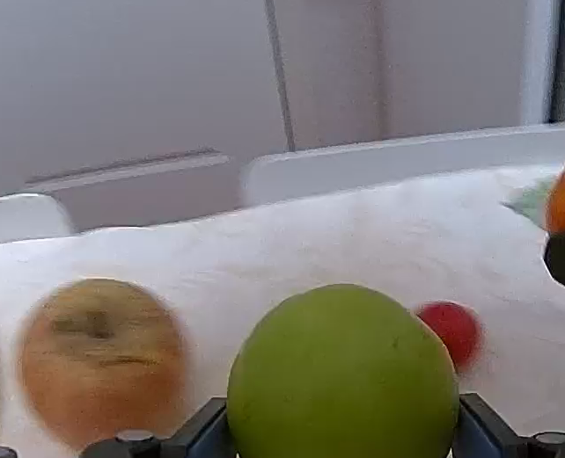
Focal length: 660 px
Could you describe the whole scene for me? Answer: A dark gripper is at the bottom of the view with a round green fruit between its fingers, above a table with a white covering. A blurry reddish-brown apple sits to the left, a small round red object is to the right, and part of an orange object shows at the right edge. Behind the table are white chair backs and pale panels.
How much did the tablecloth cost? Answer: I can't tell the tablecloth's price from a photo.
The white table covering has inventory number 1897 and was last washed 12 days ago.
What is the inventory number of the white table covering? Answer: The white table covering's inventory number is 1897.
Let me know the depth of the spot at [240, 382]. A rough figure will do. Reply in plain English. Answer: The spot at [240, 382] sits about 5in away.
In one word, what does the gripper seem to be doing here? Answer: Grasping
